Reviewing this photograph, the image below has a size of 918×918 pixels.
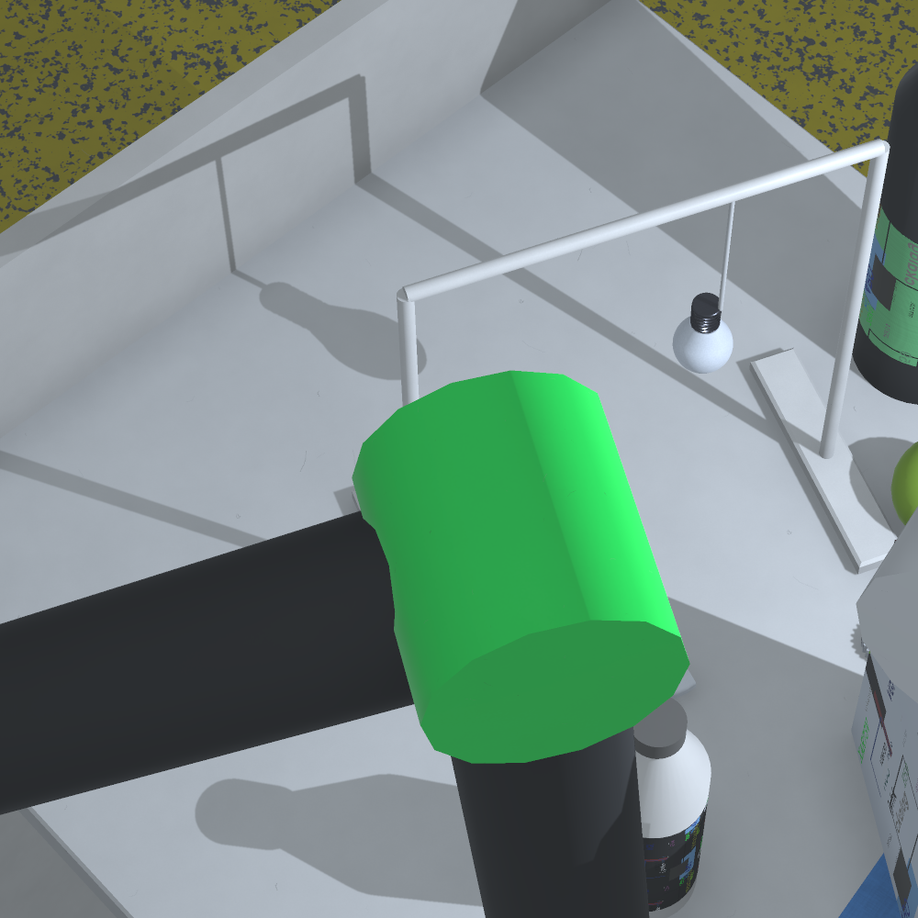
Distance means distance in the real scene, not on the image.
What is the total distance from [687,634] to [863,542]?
12.1 centimetres

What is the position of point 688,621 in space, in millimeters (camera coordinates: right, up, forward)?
(136, -97, 1642)

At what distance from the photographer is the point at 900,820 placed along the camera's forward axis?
150.3 centimetres

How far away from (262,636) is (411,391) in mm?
633

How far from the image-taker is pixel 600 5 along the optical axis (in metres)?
1.902

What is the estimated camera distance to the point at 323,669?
2.719 feet

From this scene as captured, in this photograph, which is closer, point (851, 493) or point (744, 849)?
point (744, 849)

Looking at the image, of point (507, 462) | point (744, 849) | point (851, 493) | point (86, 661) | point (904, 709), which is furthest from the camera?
point (851, 493)

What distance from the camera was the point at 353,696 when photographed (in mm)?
834

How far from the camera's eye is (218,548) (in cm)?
167.4

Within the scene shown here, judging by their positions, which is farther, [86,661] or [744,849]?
[744,849]

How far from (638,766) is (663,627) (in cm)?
64.0

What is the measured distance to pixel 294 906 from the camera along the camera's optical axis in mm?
1547

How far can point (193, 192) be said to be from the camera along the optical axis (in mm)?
1695

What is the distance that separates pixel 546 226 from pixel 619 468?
0.995 metres

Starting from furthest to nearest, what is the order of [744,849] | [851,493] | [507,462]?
[851,493]
[744,849]
[507,462]

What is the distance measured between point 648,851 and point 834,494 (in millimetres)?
311

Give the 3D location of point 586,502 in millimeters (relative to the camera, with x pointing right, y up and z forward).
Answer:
(37, -13, 796)

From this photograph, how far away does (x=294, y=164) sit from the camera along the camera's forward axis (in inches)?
69.14

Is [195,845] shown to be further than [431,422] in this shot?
Yes

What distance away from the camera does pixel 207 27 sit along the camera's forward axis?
9.720ft

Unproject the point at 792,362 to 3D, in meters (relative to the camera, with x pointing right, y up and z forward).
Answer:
(0.208, 0.060, 1.727)

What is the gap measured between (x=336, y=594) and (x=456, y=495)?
53mm
